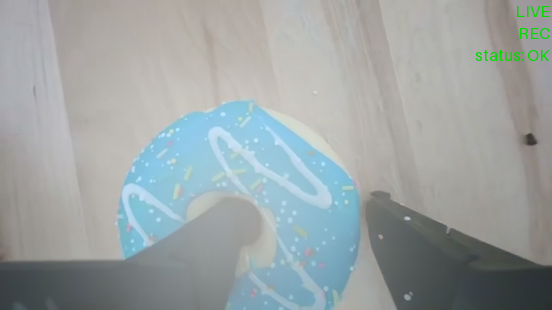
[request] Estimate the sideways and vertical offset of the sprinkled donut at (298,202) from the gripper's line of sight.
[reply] 0.5 centimeters to the left and 1.6 centimeters up, roughly.
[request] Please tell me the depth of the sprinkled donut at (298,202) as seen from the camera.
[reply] The camera is 7.7 centimeters from the sprinkled donut at (298,202).
